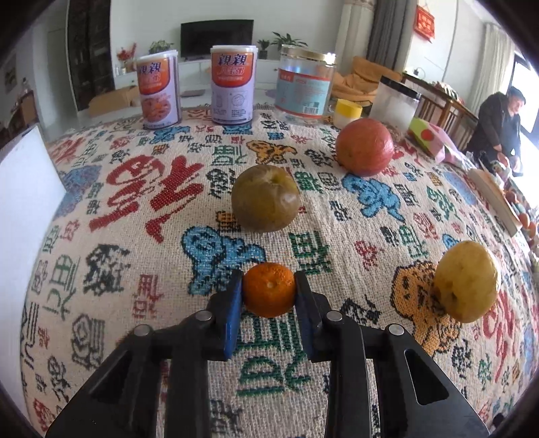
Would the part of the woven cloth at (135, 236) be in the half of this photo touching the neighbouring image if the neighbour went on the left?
yes

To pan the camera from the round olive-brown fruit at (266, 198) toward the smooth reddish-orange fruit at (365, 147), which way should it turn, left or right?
right

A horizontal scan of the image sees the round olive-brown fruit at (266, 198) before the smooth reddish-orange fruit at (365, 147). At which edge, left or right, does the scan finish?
right

